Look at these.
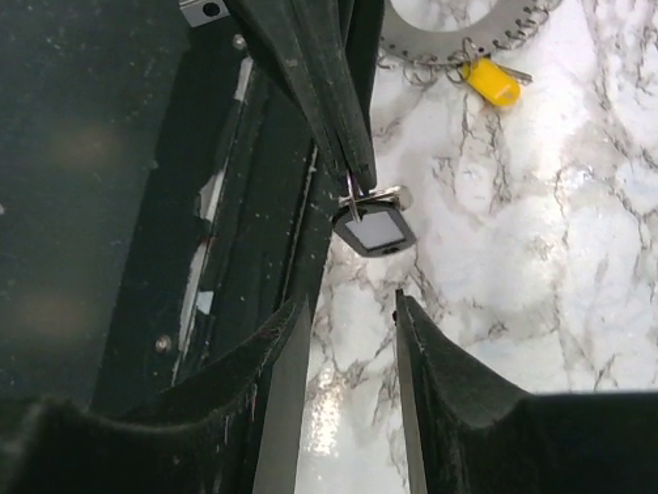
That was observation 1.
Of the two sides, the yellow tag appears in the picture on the right.
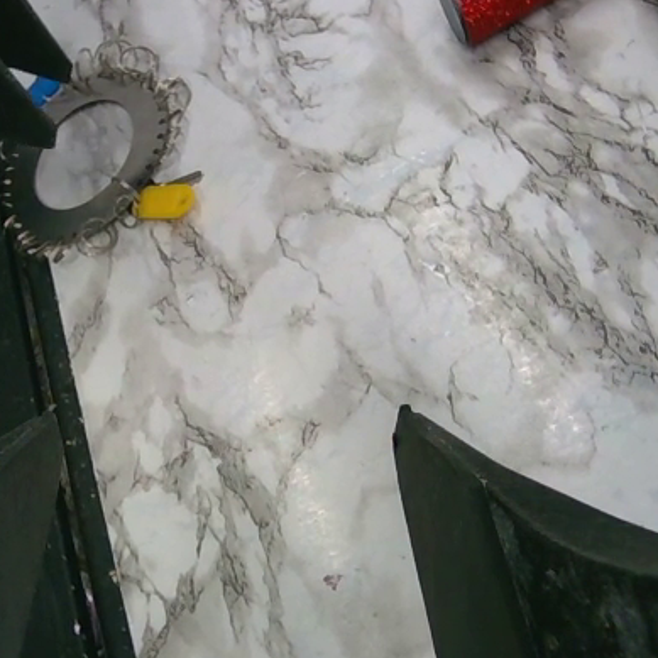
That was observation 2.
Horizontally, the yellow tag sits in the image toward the left.
